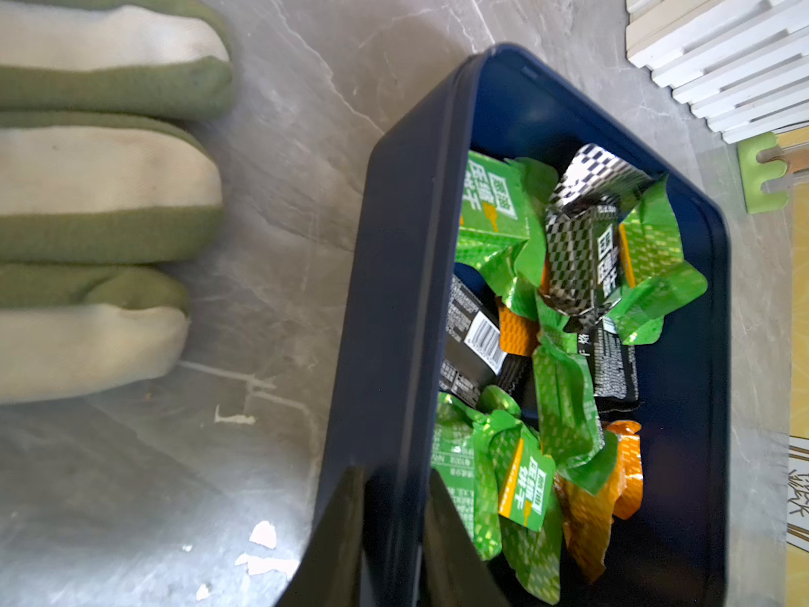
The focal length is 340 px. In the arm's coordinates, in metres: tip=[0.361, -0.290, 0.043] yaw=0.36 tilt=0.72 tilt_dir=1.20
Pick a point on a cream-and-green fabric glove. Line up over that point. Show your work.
Cream-and-green fabric glove: at (9, 332)
Going straight down, the gripper lands at: (384, 486)
Offset right in the picture ≈ -0.086 m
Offset up in the picture ≈ 0.042 m
Picture right, in the arm's axes = (cos(yaw), sin(yaw)) = (cos(0.36), sin(0.36)) = (0.936, 0.352)
Picture up, in the arm's axes = (-sin(yaw), cos(yaw)) = (-0.352, 0.936)
Move = offset right · picture right + offset up · picture up = -0.086 · (0.936, 0.352) + 0.042 · (-0.352, 0.936) = (-0.095, 0.009) m
New position = tip + move = (0.361, -0.290) + (-0.095, 0.009) = (0.266, -0.281) m
Length of the move = √((-0.095)² + 0.009²) = 0.095 m
Already lined up (within 0.02 m)? 0.095 ≥ 0.02, so no
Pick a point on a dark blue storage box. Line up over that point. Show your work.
Dark blue storage box: at (505, 108)
Going straight down, the gripper lands at: (384, 486)
Offset right in the picture ≈ 0.052 m
Offset up in the picture ≈ 0.116 m
Picture right, in the arm's axes = (cos(yaw), sin(yaw)) = (cos(0.36), sin(0.36)) = (0.936, 0.352)
Picture up, in the arm's axes = (-sin(yaw), cos(yaw)) = (-0.352, 0.936)
Move = offset right · picture right + offset up · picture up = 0.052 · (0.936, 0.352) + 0.116 · (-0.352, 0.936) = (0.008, 0.127) m
New position = tip + move = (0.361, -0.290) + (0.008, 0.127) = (0.369, -0.163) m
Length of the move = √(0.008² + 0.127²) = 0.127 m
Already lined up (within 0.02 m)? 0.127 ≥ 0.02, so no
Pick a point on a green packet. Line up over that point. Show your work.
Green packet: at (501, 245)
Going straight down, the gripper lands at: (384, 486)
Offset right in the picture ≈ 0.060 m
Offset up in the picture ≈ 0.071 m
Picture right, in the arm's axes = (cos(yaw), sin(yaw)) = (cos(0.36), sin(0.36)) = (0.936, 0.352)
Picture up, in the arm's axes = (-sin(yaw), cos(yaw)) = (-0.352, 0.936)
Move = offset right · picture right + offset up · picture up = 0.060 · (0.936, 0.352) + 0.071 · (-0.352, 0.936) = (0.031, 0.088) m
New position = tip + move = (0.361, -0.290) + (0.031, 0.088) = (0.392, -0.202) m
Length of the move = √(0.031² + 0.088²) = 0.093 m
Already lined up (within 0.02 m)? 0.093 ≥ 0.02, so no
